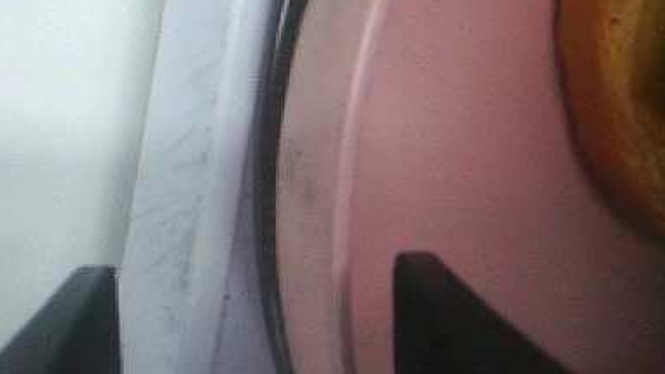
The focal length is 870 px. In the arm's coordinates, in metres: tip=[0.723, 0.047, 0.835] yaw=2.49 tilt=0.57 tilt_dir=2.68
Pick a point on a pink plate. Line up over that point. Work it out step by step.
Pink plate: at (458, 53)
Going straight down, the gripper lands at: (21, 141)
Gap right in the image ≈ 0.076 m
Gap up in the image ≈ 0.022 m
Image right, in the arm's axes = (cos(yaw), sin(yaw)) = (cos(2.49), sin(2.49)) = (-0.795, 0.606)
Image up, in the arm's axes = (-sin(yaw), cos(yaw)) = (-0.606, -0.795)
Move = gap right · image right + gap up · image up = 0.076 · (-0.795, 0.606) + 0.022 · (-0.606, -0.795) = (-0.074, 0.029) m
Goal = tip + move = (0.723, 0.047) + (-0.074, 0.029) = (0.649, 0.076) m
Length of the move = √((-0.074)² + 0.029²) = 0.079 m
Lined up already (within 0.02 m)? 0.079 ≥ 0.02, so no
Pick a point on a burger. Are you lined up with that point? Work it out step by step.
Burger: at (641, 35)
Going straight down, the gripper lands at: (21, 141)
Gap right in the image ≈ 0.104 m
Gap up in the image ≈ 0.027 m
Image right, in the arm's axes = (cos(yaw), sin(yaw)) = (cos(2.49), sin(2.49)) = (-0.795, 0.606)
Image up, in the arm's axes = (-sin(yaw), cos(yaw)) = (-0.606, -0.795)
Move = gap right · image right + gap up · image up = 0.104 · (-0.795, 0.606) + 0.027 · (-0.606, -0.795) = (-0.099, 0.042) m
Goal = tip + move = (0.723, 0.047) + (-0.099, 0.042) = (0.624, 0.089) m
Length of the move = √((-0.099)² + 0.042²) = 0.108 m
Lined up (within 0.02 m)? 0.108 ≥ 0.02, so no
